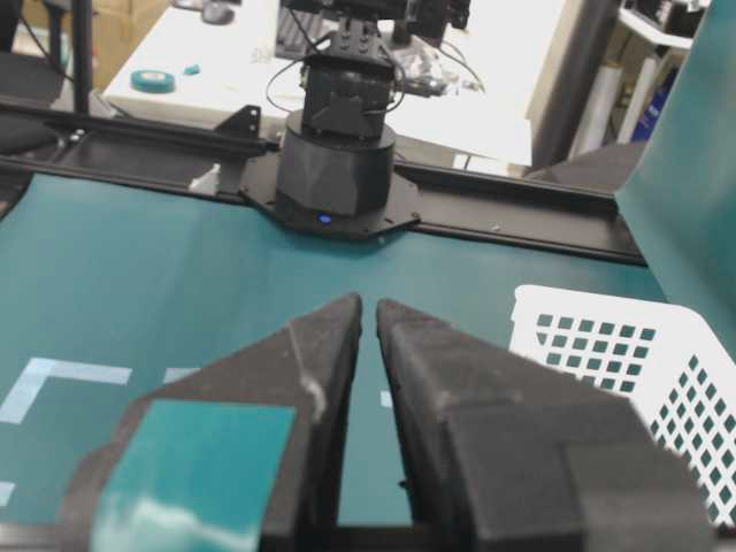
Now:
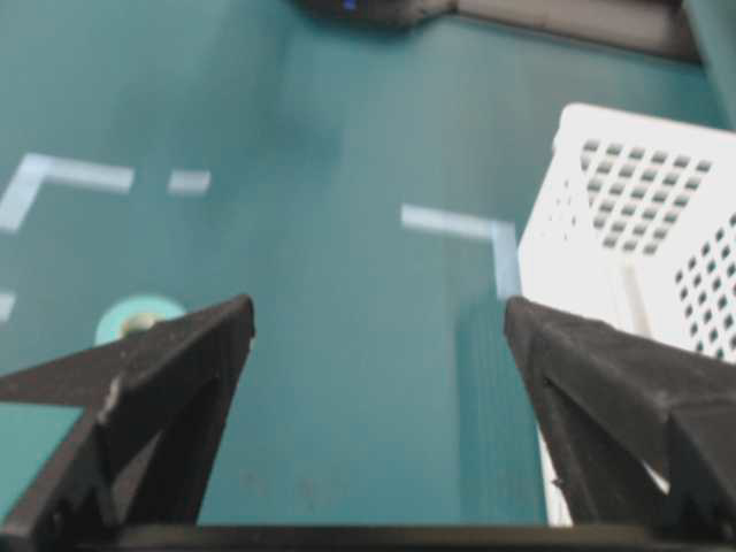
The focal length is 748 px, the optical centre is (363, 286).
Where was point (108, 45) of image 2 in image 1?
[111, 265]
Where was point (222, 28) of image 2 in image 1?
[212, 248]
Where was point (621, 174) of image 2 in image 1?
[575, 346]
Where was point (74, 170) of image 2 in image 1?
[75, 370]
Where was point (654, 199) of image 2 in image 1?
[609, 370]
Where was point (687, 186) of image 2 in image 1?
[636, 355]
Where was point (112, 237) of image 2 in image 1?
[109, 427]
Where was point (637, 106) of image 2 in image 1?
hidden
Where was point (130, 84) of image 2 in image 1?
[129, 296]
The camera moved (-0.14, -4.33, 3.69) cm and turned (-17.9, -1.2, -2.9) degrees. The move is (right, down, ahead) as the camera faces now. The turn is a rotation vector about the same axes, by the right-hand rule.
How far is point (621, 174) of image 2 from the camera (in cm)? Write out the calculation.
Match in image 1: (575, 346)
Lens distortion: small
With the camera's turn undone = (575, 346) rotated by (17.9, 1.2, 2.9) degrees = (600, 120)
Disparity in y = 120 - 174 = -54 px
Pixels from centre = 120 - 286 = -166 px
Depth = (focal length × move down - pixels from centre × move ahead) / disparity = (748 × (-4.33) - (-166) × 3.69) / (-54) = (-3238.84 - (-612.54)) / (-54) = -2626.3 / (-54) = 48.6 cm
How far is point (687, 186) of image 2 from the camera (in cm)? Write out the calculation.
Match in image 1: (636, 355)
Lens distortion: small
With the camera's turn undone = (636, 355) rotated by (17.9, 1.2, 2.9) degrees = (661, 133)
Disparity in y = 133 - 186 = -53 px
Pixels from centre = 133 - 286 = -153 px
Depth = (focal length × move down - pixels from centre × move ahead) / disparity = (748 × (-4.33) - (-153) × 3.69) / (-53) = (-3238.84 - (-564.57)) / (-53) = -2674.27 / (-53) = 50.5 cm
